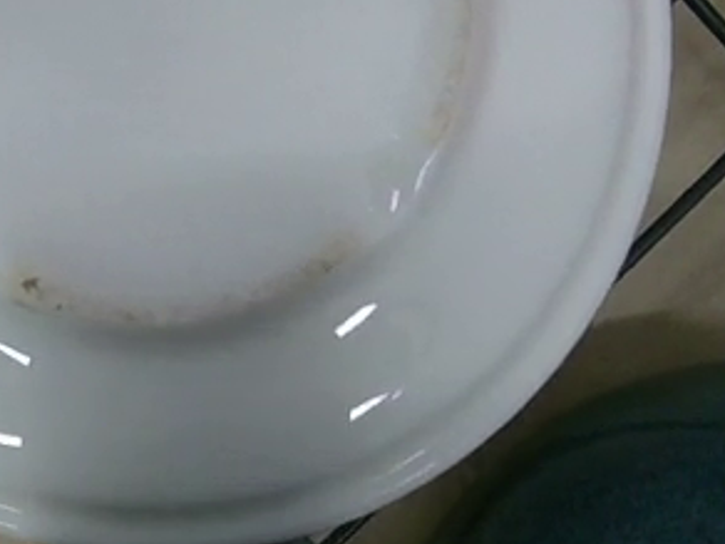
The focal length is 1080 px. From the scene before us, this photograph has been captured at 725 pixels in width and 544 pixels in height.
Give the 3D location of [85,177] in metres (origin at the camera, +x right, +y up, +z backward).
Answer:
(-0.027, 0.009, -0.103)

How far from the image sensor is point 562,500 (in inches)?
6.46

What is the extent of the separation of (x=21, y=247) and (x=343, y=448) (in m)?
0.037

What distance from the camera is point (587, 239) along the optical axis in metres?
0.108

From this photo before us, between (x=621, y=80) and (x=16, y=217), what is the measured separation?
6.0 centimetres

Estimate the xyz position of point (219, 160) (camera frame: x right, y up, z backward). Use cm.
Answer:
(-1.4, 1.1, -10.4)

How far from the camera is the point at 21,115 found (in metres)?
0.102

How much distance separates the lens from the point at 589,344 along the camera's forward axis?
19.9 cm

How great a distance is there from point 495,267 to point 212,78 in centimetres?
3.3

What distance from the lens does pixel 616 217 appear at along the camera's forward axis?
10.9cm

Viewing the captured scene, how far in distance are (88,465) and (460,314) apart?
3.9 centimetres

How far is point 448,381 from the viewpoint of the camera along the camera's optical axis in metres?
0.108

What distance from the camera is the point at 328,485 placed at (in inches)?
4.19

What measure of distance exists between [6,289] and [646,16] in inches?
2.67

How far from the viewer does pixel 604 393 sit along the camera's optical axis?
19.4 cm

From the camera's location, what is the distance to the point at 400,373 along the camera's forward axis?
0.353 feet

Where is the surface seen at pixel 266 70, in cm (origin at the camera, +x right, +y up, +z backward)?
(-1.0, 2.0, -10.4)
